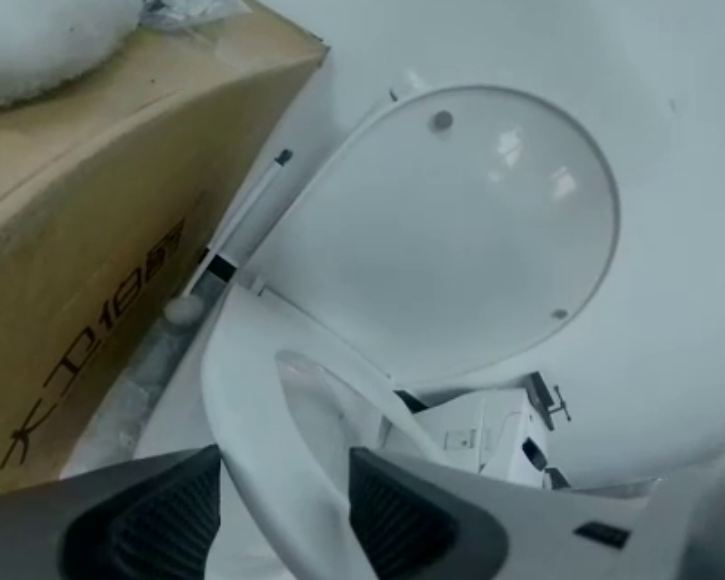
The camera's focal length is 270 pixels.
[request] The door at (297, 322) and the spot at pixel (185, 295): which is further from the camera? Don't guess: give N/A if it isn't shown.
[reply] N/A
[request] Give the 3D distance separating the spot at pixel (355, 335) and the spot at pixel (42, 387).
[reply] 15.3 in
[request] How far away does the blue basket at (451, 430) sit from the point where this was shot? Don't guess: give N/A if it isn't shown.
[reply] N/A
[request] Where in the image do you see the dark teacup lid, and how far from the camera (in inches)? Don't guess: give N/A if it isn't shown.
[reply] N/A
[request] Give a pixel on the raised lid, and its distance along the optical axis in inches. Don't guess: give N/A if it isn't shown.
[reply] (445, 239), 11.6 in
